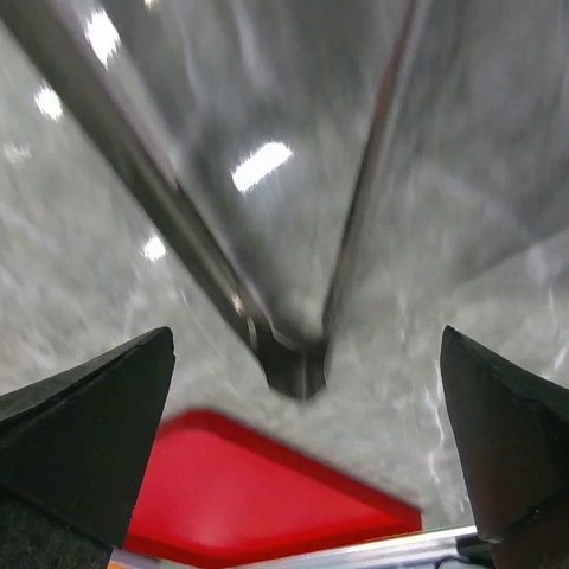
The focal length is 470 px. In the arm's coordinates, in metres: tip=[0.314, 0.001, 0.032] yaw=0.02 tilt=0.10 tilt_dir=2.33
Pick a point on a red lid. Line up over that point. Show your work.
Red lid: at (229, 498)
Spot straight below the gripper: (309, 293)
Gap right in the image ≈ -0.061 m
Gap up in the image ≈ -0.211 m
Image right, in the arm's axes = (cos(yaw), sin(yaw)) = (cos(0.02), sin(0.02)) = (1.000, 0.020)
Image up, in the arm's axes = (-sin(yaw), cos(yaw)) = (-0.020, 1.000)
Move = gap right * image right + gap up * image up = -0.061 * (1.000, 0.020) + (-0.211) * (-0.020, 1.000) = (-0.057, -0.212) m
Goal = tip + move = (0.314, 0.001) + (-0.057, -0.212) = (0.257, -0.211) m
Distance to move = sqrt((-0.057)^2 + (-0.212)^2) = 0.220 m
Lined up already (within 0.02 m)? 0.220 >= 0.02, so no
